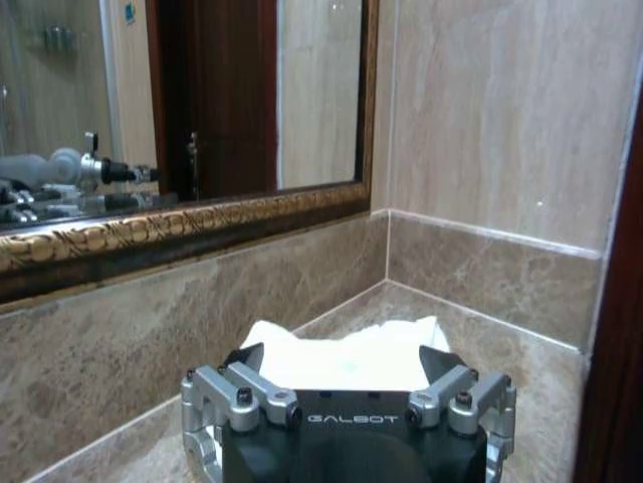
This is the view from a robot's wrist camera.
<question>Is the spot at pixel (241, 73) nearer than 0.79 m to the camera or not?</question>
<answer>No.</answer>
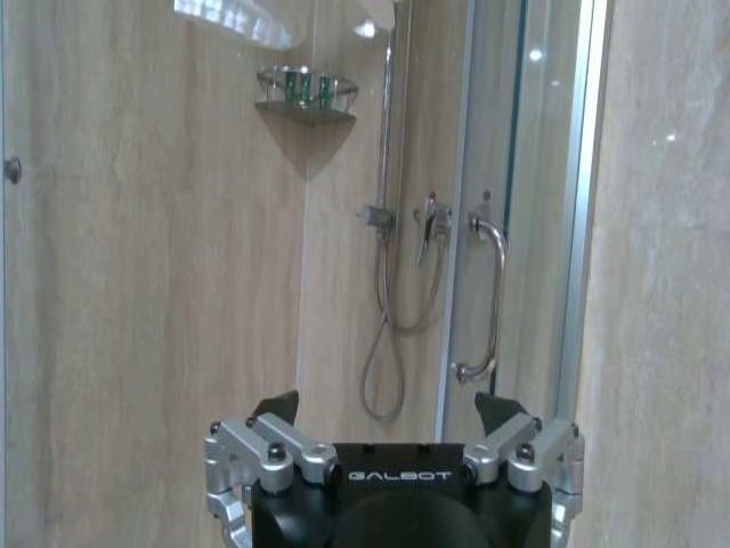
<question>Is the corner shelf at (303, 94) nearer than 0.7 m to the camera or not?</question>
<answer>No.</answer>
